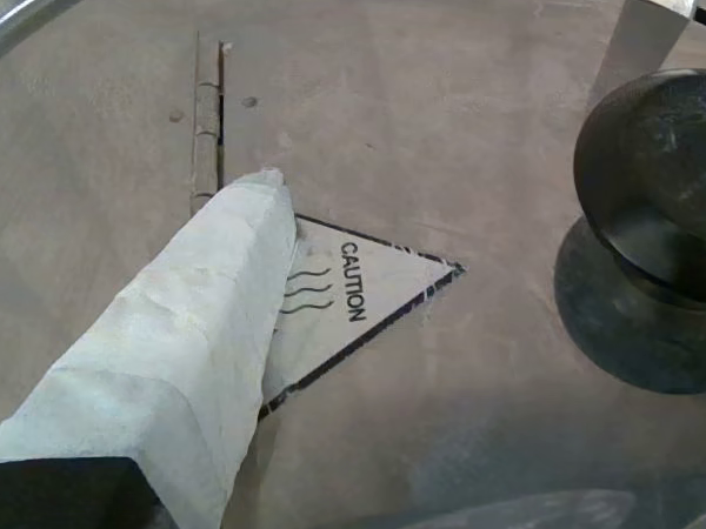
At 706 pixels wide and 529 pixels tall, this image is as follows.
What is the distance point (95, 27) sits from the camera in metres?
0.17

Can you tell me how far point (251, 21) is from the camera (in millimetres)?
171

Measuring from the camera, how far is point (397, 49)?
0.16m

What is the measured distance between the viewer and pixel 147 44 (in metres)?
0.17

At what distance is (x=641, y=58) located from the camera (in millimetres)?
159

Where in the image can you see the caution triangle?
[355, 292]

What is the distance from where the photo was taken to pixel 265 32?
0.17 meters
